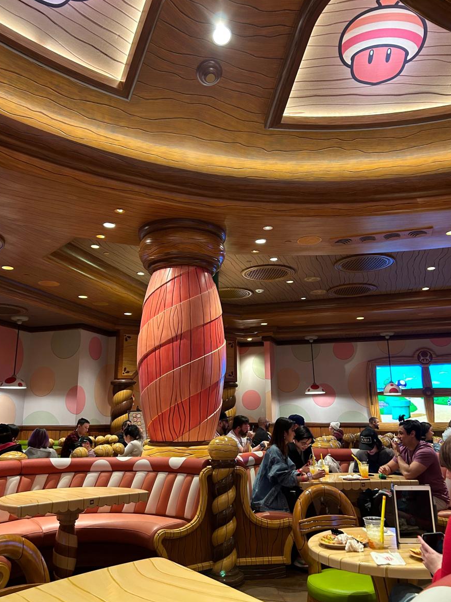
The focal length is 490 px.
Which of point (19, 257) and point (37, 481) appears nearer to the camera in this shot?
point (37, 481)

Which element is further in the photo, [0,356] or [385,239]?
[0,356]

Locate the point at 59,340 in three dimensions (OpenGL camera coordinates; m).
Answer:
(-3.61, -0.86, -10.65)

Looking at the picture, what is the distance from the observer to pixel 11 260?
7066 mm

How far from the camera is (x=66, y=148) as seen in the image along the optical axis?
14.0 ft

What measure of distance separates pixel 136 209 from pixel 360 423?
8.99 meters

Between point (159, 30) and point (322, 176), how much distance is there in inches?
84.6

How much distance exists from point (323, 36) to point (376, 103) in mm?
999

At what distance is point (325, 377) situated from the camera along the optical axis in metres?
12.6

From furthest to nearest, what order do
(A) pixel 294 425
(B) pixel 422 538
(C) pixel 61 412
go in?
(C) pixel 61 412, (A) pixel 294 425, (B) pixel 422 538

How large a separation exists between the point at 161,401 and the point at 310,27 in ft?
12.2

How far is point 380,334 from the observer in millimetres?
12216

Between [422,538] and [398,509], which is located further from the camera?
[398,509]

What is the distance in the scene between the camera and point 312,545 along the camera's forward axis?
86.0 inches

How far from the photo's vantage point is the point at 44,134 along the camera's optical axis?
4123mm

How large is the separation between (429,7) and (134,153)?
3.66 meters

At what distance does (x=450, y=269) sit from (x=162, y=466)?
6508mm

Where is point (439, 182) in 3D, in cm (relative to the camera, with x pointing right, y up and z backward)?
(216, 120, -495)

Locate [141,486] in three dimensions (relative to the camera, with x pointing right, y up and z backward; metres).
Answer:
(-0.73, -1.60, -4.23)

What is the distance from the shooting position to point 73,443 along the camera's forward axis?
6.73 m

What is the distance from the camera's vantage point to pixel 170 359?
16.5 ft

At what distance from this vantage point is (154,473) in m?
4.29

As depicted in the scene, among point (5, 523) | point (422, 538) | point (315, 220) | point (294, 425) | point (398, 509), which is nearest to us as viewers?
point (422, 538)
